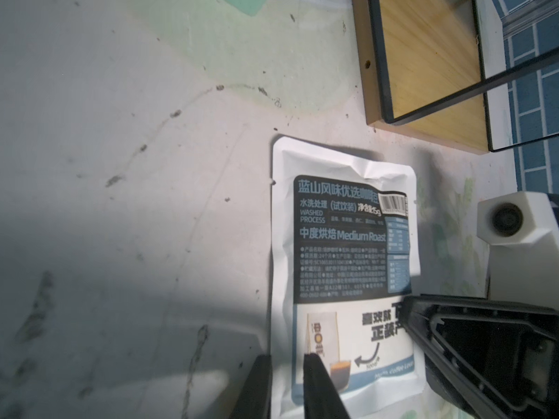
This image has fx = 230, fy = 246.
The photo places pixel <275, 170> at a depth of 10.8 centimetres.
The photo places pixel <355, 142> at a depth of 14.9 centimetres.
The photo places pixel <360, 309> at a depth of 11.9 centimetres.
The photo places pixel <49, 403> at a depth of 6.0 centimetres.
The photo places pixel <313, 311> at a depth of 10.7 centimetres.
